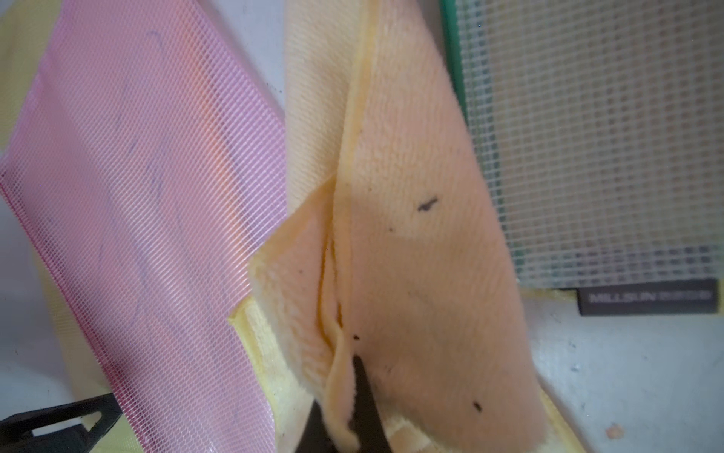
Operator: Give a pixel on any cloth, and its distance along the optical axis in cm. Return JSON.
Robot: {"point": [411, 235], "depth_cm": 8.3}
Operator: How far from the camera would you say the surface at (226,246) is in cm? Return JSON.
Robot: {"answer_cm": 15.0}
Operator: Compute the depth of the surface at (330,263) in camera coordinates. [cm] Return JSON.
Robot: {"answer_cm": 8.6}
